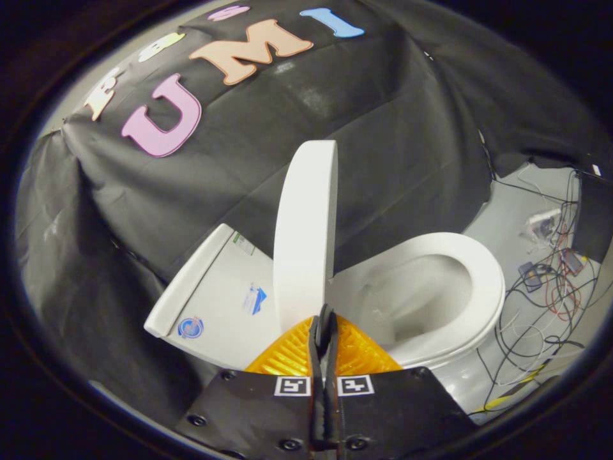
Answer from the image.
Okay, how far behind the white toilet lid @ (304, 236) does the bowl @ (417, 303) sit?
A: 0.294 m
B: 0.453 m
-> A
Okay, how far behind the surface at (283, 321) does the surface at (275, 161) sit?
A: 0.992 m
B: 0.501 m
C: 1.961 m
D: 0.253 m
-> B
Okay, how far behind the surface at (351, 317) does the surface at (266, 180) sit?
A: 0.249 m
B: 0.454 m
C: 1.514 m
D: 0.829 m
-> A
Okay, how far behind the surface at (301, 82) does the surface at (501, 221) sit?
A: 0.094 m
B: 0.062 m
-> A
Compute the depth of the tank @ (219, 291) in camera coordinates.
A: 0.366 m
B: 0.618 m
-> A
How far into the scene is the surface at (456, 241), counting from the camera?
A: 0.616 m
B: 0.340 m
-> B
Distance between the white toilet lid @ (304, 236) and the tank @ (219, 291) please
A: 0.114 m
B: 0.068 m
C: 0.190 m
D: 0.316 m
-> D
